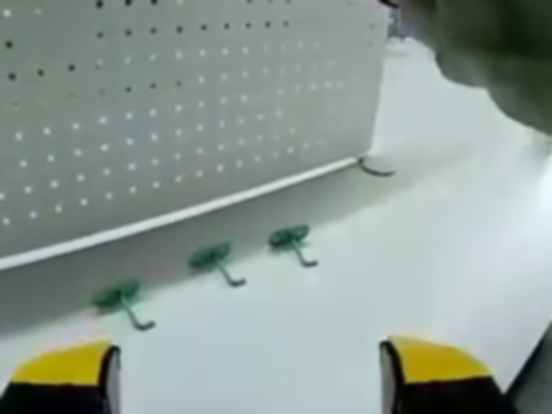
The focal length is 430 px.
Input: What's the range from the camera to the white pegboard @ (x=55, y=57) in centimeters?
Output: 29.3
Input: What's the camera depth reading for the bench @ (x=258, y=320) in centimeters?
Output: 34.2
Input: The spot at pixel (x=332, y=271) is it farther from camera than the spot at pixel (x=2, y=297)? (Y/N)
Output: Y
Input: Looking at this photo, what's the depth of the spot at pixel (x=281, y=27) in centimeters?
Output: 42.5
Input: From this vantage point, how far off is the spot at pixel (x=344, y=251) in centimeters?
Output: 43.4
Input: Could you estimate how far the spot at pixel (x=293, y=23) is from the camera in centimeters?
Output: 43.2
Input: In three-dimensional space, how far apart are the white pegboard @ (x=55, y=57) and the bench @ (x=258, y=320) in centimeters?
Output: 26.8
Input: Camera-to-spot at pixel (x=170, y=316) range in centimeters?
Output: 33.3
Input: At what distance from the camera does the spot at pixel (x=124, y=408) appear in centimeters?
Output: 25.2
